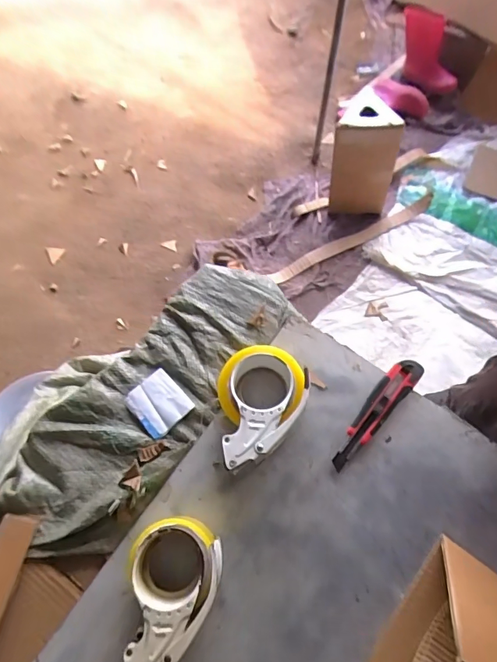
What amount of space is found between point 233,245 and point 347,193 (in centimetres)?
44.5

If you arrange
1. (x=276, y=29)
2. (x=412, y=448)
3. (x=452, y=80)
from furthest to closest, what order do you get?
(x=276, y=29)
(x=452, y=80)
(x=412, y=448)

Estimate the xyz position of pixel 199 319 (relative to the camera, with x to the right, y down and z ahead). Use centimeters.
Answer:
(-7.3, -1.7, 63.6)

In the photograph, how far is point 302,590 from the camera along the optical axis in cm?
51.5

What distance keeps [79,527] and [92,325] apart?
1.049 metres

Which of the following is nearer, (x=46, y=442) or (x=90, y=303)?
(x=46, y=442)

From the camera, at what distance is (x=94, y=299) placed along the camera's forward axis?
152.2 cm

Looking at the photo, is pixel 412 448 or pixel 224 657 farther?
pixel 412 448

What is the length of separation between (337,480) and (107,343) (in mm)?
1110

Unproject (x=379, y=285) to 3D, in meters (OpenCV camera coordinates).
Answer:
(0.442, -0.154, 1.450)

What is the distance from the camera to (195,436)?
1.916 ft

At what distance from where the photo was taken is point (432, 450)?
567 millimetres

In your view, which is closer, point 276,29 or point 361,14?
point 361,14

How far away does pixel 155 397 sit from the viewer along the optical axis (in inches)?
23.51

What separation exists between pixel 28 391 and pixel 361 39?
2.286 meters

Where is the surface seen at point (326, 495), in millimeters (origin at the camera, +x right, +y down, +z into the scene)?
(100, 210, 549)

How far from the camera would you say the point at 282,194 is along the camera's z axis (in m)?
1.679

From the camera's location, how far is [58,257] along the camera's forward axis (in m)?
1.587

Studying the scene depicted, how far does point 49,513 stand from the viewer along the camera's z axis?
54.9 cm

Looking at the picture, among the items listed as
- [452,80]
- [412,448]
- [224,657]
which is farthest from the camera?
[452,80]

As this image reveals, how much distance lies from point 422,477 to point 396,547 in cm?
9.3

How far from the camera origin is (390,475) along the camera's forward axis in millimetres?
556

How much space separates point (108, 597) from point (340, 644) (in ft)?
0.915
